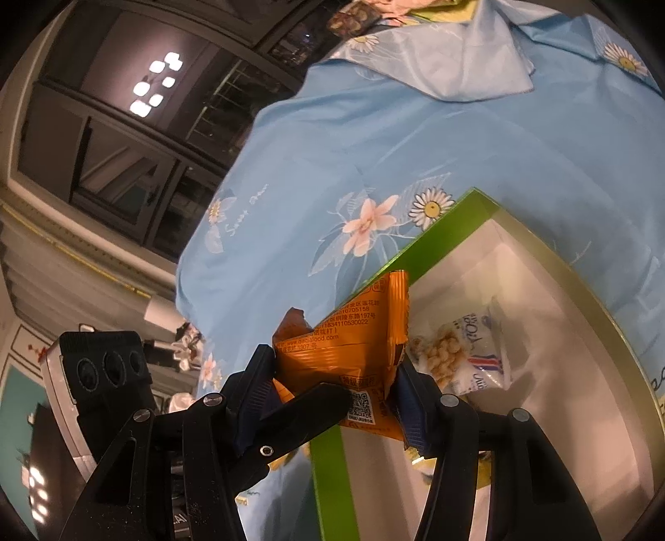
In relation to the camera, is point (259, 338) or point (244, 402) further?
point (259, 338)

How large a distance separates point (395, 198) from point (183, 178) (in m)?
1.200

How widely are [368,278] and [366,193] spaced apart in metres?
0.159

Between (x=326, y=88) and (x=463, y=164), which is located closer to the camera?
(x=463, y=164)

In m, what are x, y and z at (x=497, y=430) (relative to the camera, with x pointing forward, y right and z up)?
(0.061, 0.055, -0.048)

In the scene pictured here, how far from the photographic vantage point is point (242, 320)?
58.6 cm

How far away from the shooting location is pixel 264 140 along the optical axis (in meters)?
0.509

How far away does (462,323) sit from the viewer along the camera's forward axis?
0.510ft

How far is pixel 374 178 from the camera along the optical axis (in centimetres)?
38.8

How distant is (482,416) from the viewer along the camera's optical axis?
0.226 feet

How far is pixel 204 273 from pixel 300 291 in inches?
17.23

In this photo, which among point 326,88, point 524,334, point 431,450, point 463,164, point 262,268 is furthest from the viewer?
point 262,268

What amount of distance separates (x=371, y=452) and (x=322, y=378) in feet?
0.457

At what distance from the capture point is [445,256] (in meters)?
0.189

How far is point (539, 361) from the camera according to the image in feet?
0.417

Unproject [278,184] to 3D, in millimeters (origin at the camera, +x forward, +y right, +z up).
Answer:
(535, -117, 223)

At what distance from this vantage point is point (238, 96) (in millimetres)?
967
